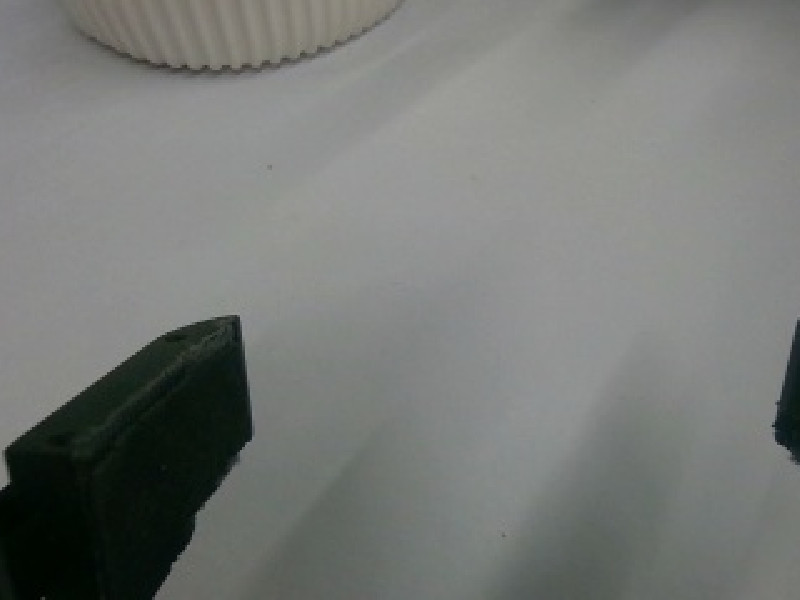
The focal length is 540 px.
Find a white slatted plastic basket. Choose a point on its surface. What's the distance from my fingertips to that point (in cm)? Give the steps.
Where the fingertips would meet: pixel (511, 336), depth: about 11.4 cm
White slatted plastic basket: pixel (236, 28), depth: about 18.7 cm
Forward = object depth - fingertip depth = 18.7 - 11.4 = 7.3 cm
Right of the fingertips: about -8.9 cm
Down from the fingertips: about -10.2 cm
Total distance = sqrt(forward^2 + right^2 + down^2) = sqrt(7.3^2 + (-8.9)^2 + (-10.2)^2) = 15.4 cm
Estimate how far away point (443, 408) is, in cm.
13.5
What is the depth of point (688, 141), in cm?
21.0
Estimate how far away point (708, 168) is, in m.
0.201
